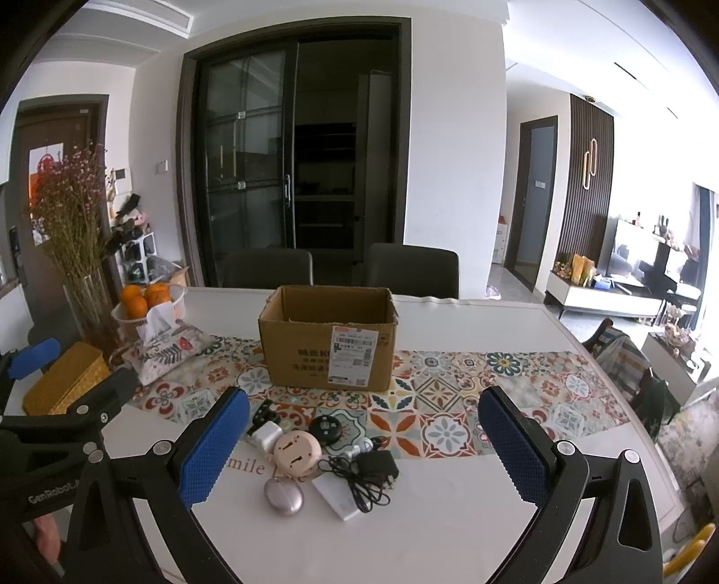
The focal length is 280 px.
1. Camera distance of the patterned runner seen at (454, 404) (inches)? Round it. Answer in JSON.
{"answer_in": 19}
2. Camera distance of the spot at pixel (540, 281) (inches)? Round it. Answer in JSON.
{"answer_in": 105}
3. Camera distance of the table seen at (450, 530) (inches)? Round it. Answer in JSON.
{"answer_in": 11}
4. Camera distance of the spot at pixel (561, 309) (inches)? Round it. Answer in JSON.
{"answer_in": 89}
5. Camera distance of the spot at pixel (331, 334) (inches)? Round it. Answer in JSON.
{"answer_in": 18}
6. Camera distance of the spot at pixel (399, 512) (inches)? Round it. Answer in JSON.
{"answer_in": 12}
